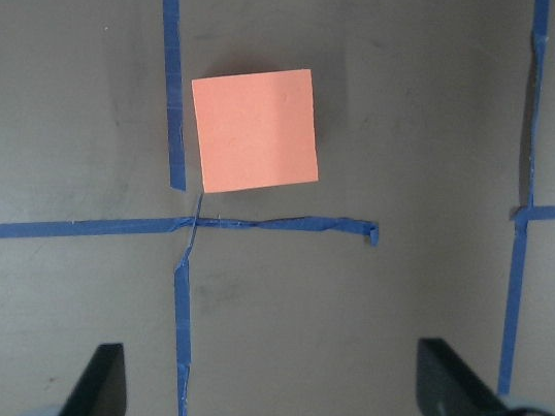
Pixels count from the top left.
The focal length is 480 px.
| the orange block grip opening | 5.9cm |
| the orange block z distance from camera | 24.6cm |
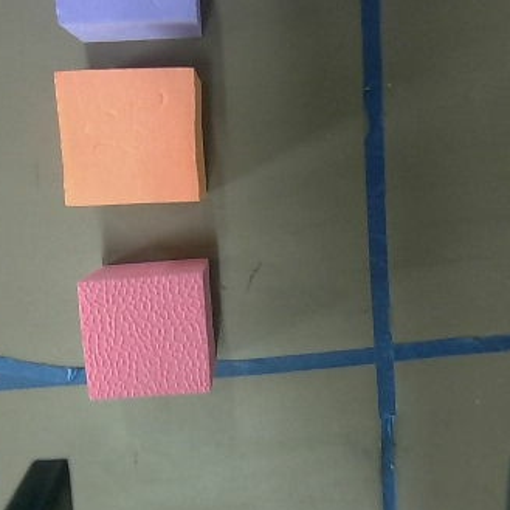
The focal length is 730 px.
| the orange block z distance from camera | 32.1cm |
